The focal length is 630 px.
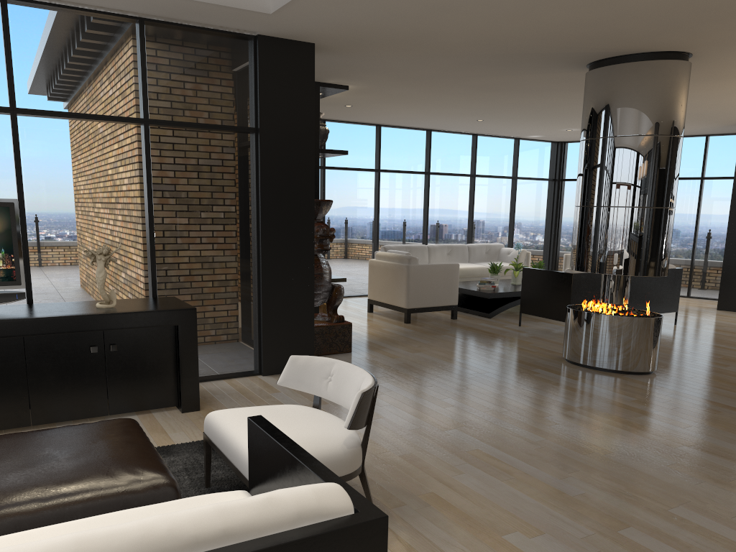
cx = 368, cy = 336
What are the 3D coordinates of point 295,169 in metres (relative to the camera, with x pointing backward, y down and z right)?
(-5.26, -1.38, -0.60)

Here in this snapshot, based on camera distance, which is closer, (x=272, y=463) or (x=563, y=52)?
(x=272, y=463)

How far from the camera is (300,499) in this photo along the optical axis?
1.42 m

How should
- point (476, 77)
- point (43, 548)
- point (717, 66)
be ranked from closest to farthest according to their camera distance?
1. point (43, 548)
2. point (717, 66)
3. point (476, 77)

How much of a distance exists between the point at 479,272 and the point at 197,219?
20.6 feet

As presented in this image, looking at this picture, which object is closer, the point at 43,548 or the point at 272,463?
the point at 43,548

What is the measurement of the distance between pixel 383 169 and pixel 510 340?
14.4ft

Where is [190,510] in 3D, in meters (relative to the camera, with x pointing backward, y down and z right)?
(-1.35, 0.37, -0.38)

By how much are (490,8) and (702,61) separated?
2.50 meters

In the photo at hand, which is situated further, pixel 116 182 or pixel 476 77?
pixel 476 77

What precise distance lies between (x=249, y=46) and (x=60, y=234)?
6.74 feet

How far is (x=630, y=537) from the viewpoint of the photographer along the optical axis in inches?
113

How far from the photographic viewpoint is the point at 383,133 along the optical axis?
401 inches

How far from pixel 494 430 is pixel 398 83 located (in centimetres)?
421

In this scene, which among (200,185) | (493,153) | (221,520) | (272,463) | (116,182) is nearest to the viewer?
(221,520)

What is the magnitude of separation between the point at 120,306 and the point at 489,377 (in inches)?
120

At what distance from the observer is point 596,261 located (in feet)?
18.8

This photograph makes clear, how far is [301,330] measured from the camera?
5555 mm

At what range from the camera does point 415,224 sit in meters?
10.8

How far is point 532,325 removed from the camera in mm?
8089

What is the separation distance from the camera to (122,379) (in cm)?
428

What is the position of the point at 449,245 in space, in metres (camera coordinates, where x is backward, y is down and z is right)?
(-10.85, -1.56, 1.39)

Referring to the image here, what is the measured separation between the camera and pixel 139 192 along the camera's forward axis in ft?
15.7
